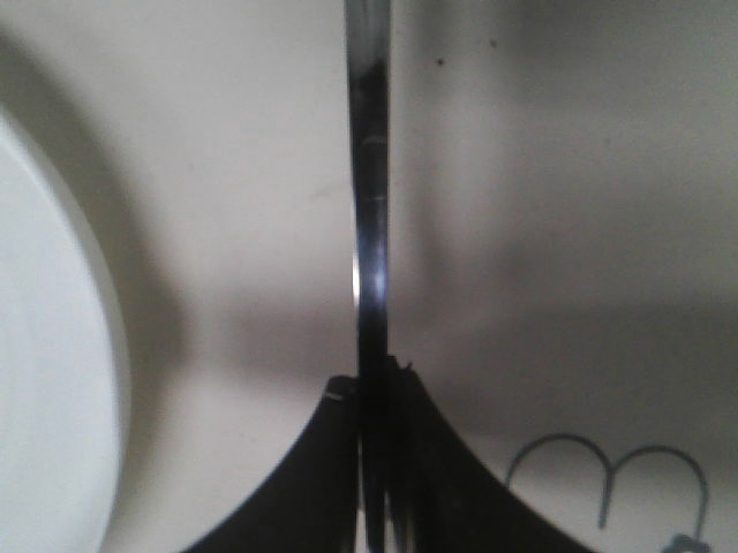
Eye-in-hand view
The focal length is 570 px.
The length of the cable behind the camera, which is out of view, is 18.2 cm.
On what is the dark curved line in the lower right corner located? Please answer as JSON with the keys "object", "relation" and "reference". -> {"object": "dark curved line", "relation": "on", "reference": "pale surface"}
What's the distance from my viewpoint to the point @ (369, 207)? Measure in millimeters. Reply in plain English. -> 109mm.
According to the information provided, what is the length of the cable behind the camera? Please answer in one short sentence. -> The cable behind the camera is 18.2 cm long.
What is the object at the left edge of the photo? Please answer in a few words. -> A white, round-edged object resembling a plate
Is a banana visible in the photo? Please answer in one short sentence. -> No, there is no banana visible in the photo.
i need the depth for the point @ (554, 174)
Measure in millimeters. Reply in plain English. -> 133mm or so.
